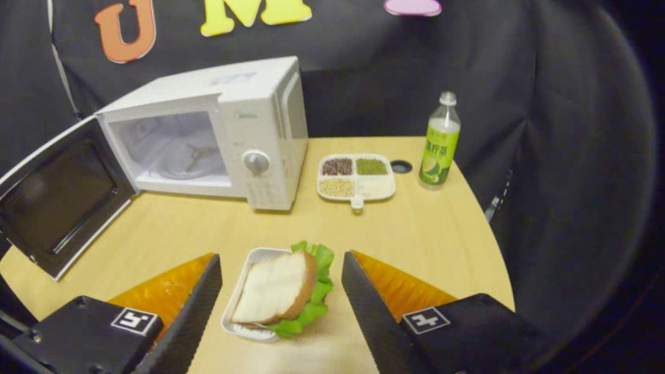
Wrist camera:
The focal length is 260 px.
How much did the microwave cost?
The photo doesn't show what the microwave cost, so I can't tell.
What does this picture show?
A pair of gripper jaws reaches toward a sandwich with lettuce in a white dish on a wooden table, with an open white microwave, a divided tray of beans and grains, and a bottle with a green label behind it.
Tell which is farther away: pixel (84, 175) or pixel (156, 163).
Pixel (156, 163).
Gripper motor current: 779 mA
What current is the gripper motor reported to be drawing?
779 mA
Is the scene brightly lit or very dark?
Brightly lit
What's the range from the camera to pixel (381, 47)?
60.6 cm.
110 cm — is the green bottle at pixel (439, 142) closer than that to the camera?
Yes.
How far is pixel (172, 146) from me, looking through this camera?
54.1 cm.
